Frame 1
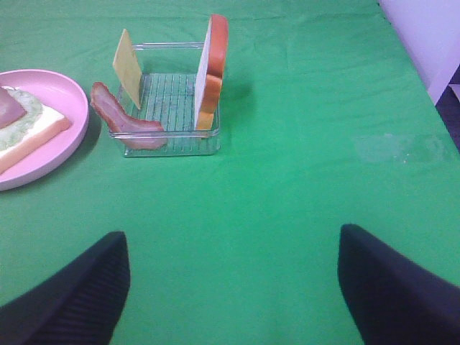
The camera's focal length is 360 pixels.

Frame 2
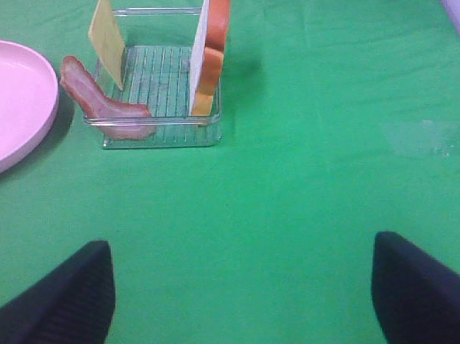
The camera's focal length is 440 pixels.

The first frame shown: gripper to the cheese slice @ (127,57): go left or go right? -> Looks like left.
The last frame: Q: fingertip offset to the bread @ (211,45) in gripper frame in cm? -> About 1.8 centimetres left, 1.9 centimetres up and 31.6 centimetres forward.
